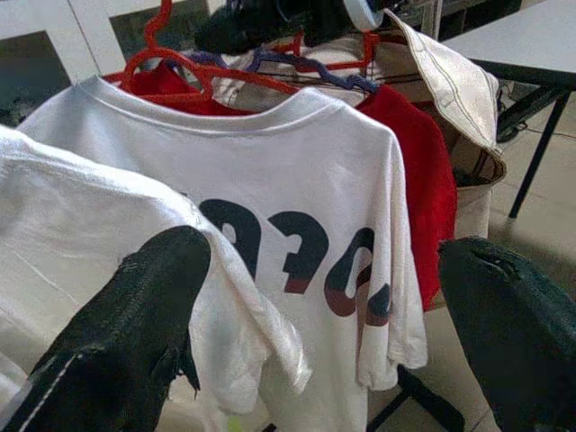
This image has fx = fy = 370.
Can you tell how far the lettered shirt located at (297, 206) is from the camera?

30.7 cm

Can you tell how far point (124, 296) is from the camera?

6.7 cm

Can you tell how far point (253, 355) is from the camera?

26.3 cm

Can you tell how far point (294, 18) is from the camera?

22.9 cm

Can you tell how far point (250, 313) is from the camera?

23.9 cm

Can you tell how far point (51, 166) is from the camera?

17.4 cm

